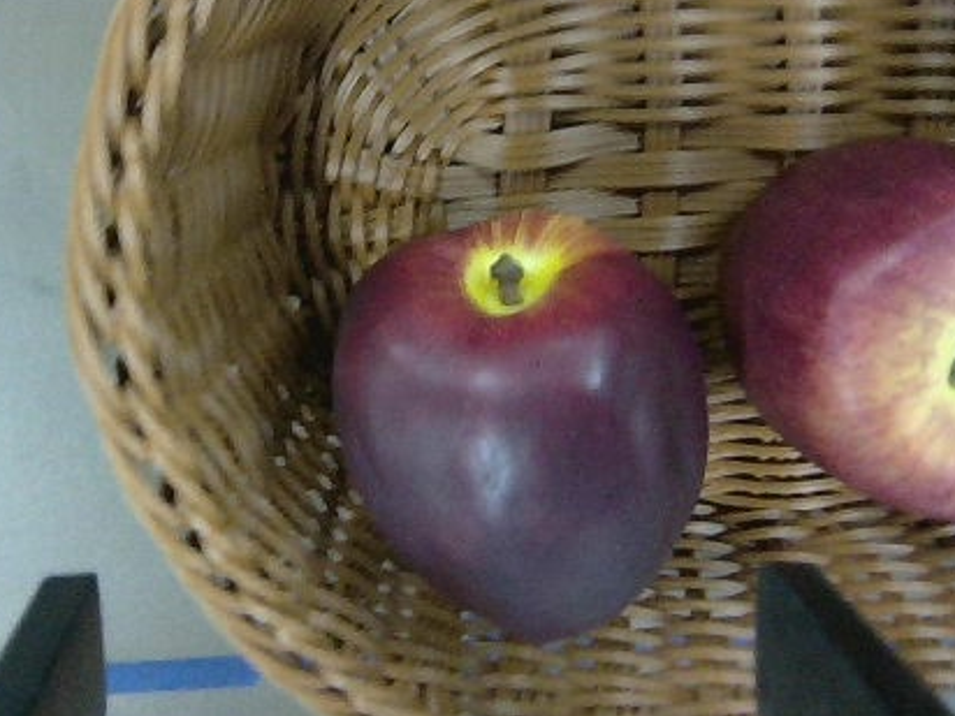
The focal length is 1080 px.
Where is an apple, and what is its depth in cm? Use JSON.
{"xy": [520, 404], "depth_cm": 20.8}
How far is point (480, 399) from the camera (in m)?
0.210
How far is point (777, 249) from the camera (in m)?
0.222
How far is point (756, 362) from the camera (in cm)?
22.4
